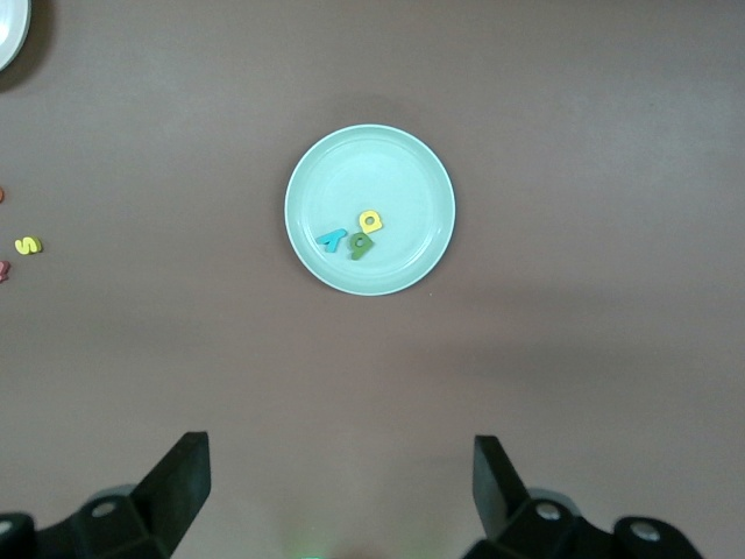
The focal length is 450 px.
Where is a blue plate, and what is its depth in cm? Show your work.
Pixel: (363, 168)
Opposite edges: (370, 125), (370, 295)
Apparent span = 295 - 125 = 170 px
Physical span ~ 19.8 cm
Distance = focal length * physical span / apparent span = 450 * 19.8 / 170 = 52.4 cm
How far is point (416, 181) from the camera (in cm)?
53.5
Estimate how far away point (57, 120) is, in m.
0.52
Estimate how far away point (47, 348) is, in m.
0.58
